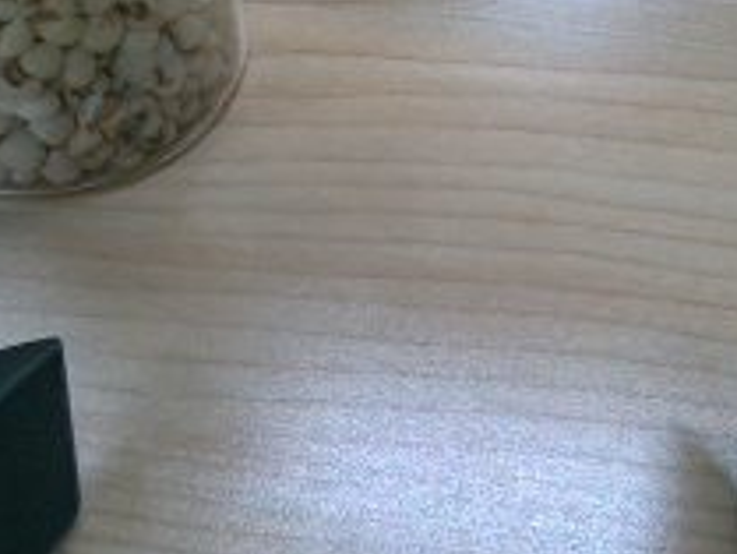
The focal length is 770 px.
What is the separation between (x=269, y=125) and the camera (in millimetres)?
132

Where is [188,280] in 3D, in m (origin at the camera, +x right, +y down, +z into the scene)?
(-0.027, 0.001, 0.115)

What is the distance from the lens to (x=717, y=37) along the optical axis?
0.146 metres

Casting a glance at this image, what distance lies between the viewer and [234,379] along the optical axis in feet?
0.351

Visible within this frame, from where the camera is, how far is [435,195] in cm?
12.5

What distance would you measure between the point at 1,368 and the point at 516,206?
0.263ft

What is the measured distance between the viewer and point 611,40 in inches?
5.71

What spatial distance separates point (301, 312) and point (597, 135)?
0.060m

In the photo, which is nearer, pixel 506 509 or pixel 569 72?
pixel 506 509

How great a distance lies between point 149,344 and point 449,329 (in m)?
0.043

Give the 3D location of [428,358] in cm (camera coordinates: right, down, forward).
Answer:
(0.9, 1.2, 11.0)

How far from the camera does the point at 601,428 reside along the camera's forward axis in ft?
0.344

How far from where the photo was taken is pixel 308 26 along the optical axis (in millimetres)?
145

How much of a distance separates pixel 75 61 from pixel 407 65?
0.196 ft

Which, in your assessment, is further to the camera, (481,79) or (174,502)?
(481,79)

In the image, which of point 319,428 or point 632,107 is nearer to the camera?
point 319,428

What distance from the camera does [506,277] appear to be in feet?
0.385

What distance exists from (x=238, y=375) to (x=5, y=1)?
2.18 inches

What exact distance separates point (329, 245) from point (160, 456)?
4.1 cm

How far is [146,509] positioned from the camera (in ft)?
0.317

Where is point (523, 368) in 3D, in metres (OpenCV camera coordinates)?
(0.022, 0.013, 0.109)
